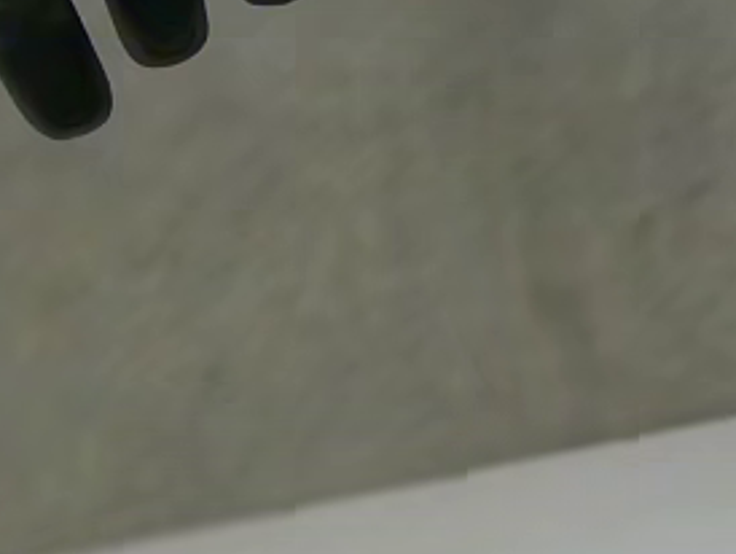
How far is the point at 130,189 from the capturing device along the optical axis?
68.0cm

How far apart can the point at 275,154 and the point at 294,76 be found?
0.051 m

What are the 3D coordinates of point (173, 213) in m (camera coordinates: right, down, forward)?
(-0.121, -0.039, 0.686)

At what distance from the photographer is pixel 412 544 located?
24.40 inches

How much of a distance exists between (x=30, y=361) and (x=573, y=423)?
36.5 centimetres

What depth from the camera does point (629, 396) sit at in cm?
74.3

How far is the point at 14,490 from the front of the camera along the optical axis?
0.688 m

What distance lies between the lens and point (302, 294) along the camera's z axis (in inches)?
27.65

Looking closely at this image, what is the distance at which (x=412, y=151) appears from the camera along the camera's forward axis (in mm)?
703

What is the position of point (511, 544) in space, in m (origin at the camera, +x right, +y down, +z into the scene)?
(0.083, 0.155, 0.596)

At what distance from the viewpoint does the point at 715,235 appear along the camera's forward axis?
740mm

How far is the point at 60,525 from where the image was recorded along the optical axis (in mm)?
695

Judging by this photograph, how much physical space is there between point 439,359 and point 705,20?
0.297m

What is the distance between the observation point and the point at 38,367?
68.3cm

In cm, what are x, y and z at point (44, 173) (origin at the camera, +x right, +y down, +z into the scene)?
(-19.7, -6.2, 67.3)

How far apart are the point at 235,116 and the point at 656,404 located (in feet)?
1.166

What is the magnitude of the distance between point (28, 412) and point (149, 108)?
0.676ft

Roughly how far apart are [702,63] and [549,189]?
140 mm
